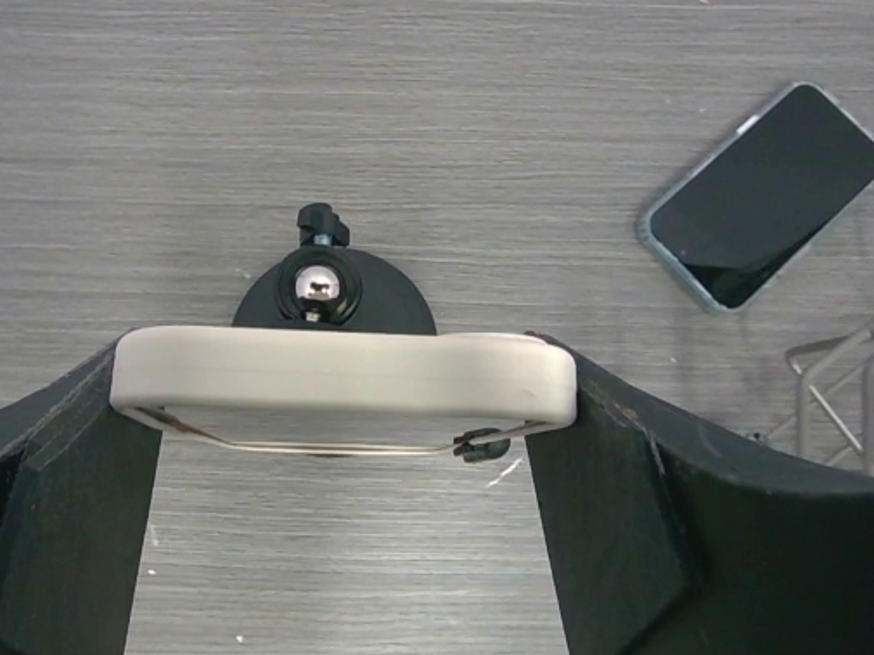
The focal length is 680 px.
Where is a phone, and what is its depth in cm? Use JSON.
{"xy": [748, 210], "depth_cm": 38.6}
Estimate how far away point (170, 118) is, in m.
0.41
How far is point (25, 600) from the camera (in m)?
0.08
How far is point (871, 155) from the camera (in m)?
0.40
